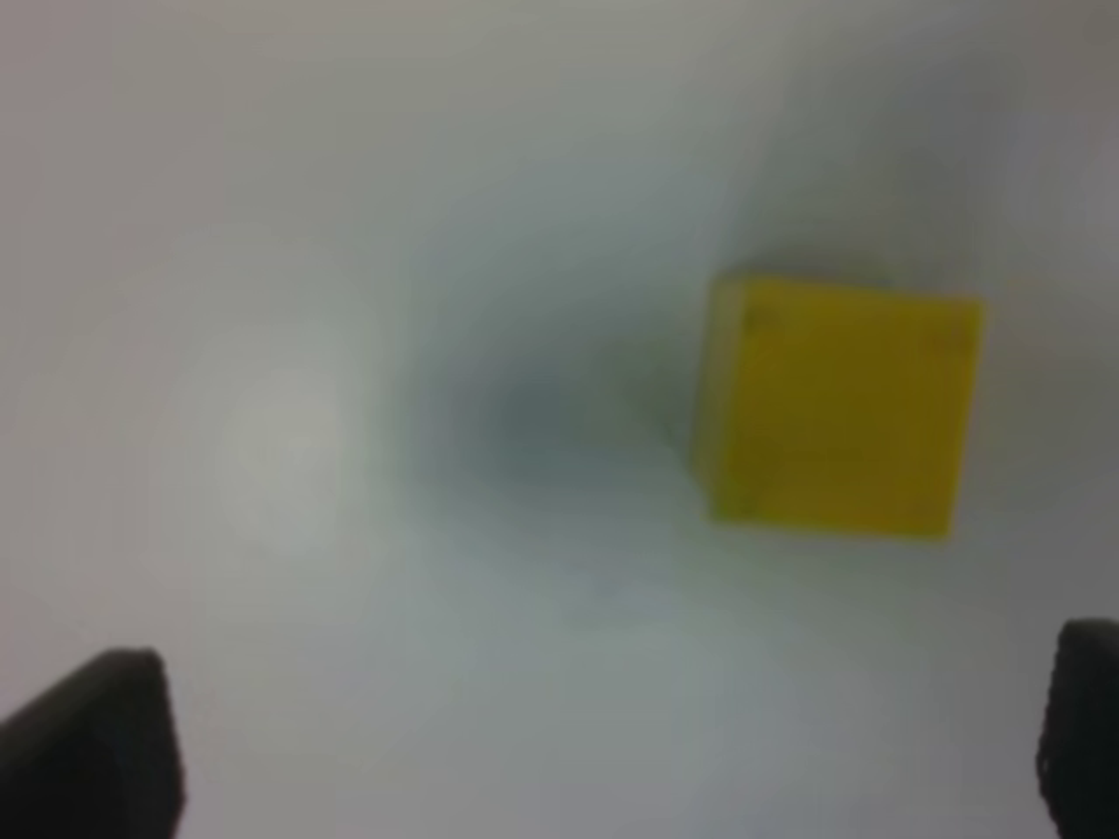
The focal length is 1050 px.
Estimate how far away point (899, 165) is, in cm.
20.2
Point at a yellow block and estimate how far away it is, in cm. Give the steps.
Location: (836, 385)
Endpoints: (819, 528), (849, 287)
Size in the image = sqrt((849 - 819)**2 + (528 - 287)**2) = 243 px
True size ~ 4.0 cm
Depth = focal length * true size / size in the image = 1050 * 4.0 / 243 = 17.3 cm
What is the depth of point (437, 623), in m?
0.21
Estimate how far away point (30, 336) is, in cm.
20.8
